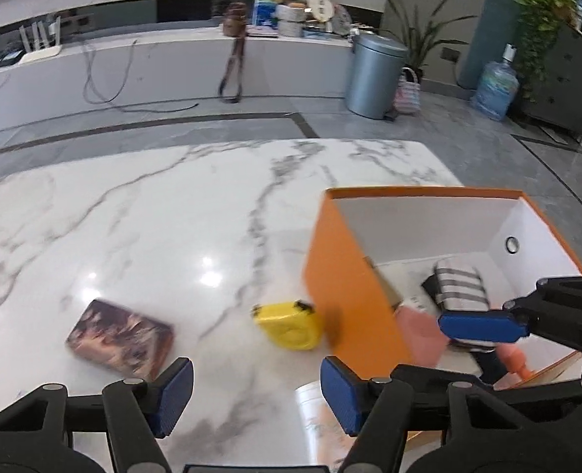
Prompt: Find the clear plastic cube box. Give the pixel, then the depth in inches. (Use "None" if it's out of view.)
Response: None

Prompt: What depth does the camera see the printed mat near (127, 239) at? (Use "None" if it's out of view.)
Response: None

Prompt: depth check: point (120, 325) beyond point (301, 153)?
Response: no

